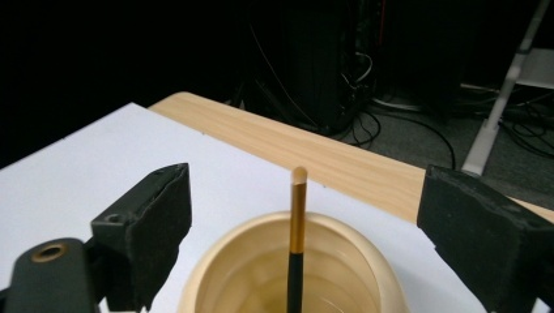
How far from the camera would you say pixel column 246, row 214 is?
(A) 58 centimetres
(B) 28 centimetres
(B) 28 centimetres
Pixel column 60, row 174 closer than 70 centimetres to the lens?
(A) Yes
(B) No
(A) Yes
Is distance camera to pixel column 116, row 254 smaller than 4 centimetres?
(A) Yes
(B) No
(B) No
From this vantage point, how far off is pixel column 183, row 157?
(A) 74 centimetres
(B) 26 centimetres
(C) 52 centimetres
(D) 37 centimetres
(D) 37 centimetres
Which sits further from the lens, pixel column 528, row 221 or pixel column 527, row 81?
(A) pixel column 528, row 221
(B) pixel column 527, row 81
(B) pixel column 527, row 81
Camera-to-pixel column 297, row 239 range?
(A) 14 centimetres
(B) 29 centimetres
(A) 14 centimetres
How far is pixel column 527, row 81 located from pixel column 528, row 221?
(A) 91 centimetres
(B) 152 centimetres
(B) 152 centimetres
